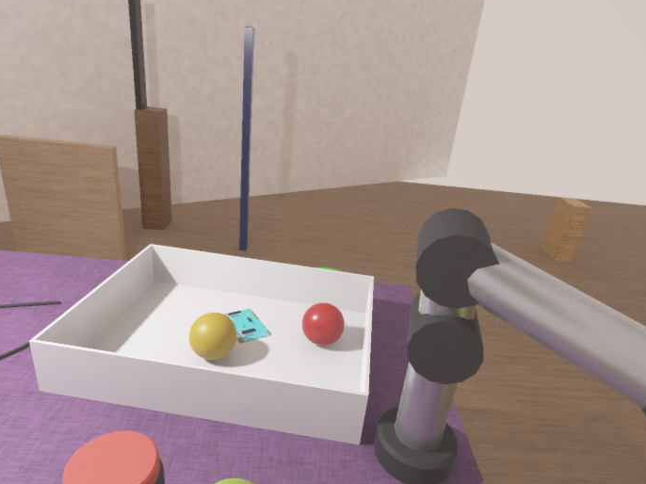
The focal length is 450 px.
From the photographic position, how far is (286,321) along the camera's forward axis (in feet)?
2.436

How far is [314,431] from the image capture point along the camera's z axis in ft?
1.714

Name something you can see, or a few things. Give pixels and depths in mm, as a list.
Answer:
- ball (213, 335): 600 mm
- card (248, 326): 717 mm

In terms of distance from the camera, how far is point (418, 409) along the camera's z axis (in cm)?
46.0

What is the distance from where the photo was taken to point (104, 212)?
8.224ft

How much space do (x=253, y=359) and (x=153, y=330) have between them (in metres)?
0.168

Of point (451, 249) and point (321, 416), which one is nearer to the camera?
point (451, 249)

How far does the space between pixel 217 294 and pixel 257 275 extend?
0.271ft

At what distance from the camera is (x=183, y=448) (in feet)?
1.618

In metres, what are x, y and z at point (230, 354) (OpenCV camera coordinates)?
(-0.136, 0.165, 0.649)

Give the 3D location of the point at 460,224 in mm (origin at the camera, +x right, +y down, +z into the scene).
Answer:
(123, -15, 396)

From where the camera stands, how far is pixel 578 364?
339mm

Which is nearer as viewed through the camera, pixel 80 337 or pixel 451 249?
pixel 451 249

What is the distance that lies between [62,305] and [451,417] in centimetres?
62.4

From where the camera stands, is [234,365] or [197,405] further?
[234,365]

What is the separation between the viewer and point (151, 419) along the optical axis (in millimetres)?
527

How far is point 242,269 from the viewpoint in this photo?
791 millimetres

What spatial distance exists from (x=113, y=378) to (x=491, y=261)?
0.445 meters
